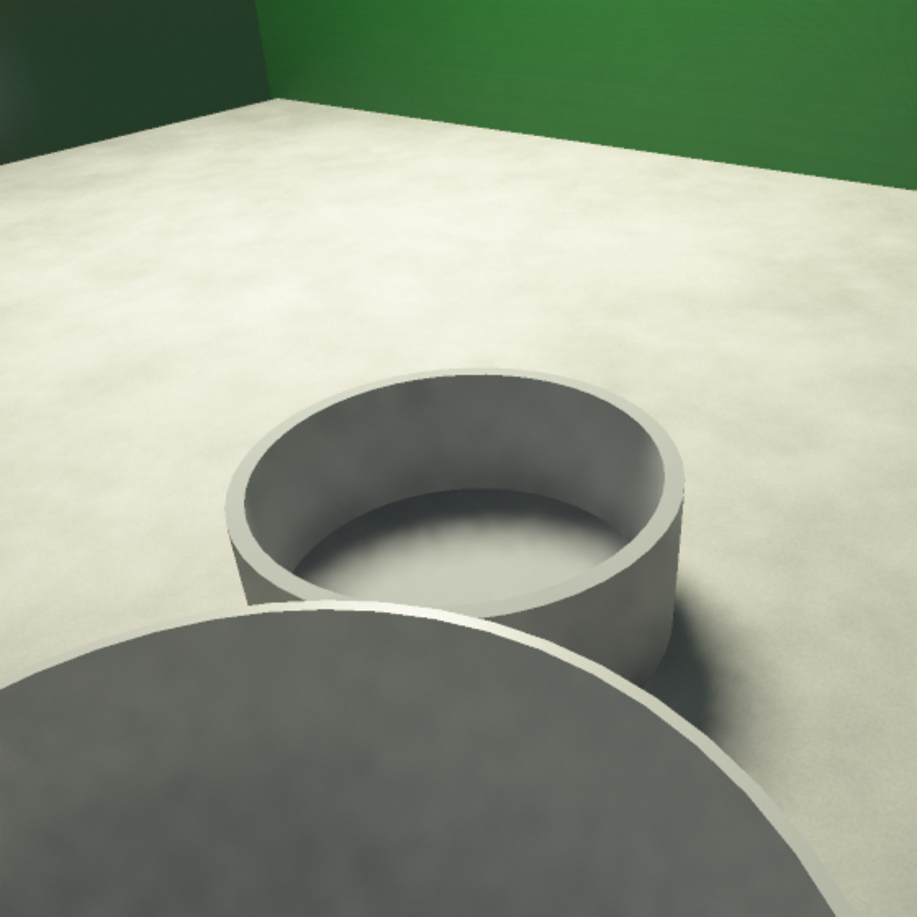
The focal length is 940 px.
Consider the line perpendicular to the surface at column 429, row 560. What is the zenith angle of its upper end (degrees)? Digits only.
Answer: 0
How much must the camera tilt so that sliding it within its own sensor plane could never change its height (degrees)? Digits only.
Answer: 58
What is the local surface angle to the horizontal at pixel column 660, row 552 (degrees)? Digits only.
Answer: 90
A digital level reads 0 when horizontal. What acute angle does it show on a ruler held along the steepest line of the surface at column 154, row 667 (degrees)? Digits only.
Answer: 86
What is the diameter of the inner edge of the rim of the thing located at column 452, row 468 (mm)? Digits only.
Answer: 110
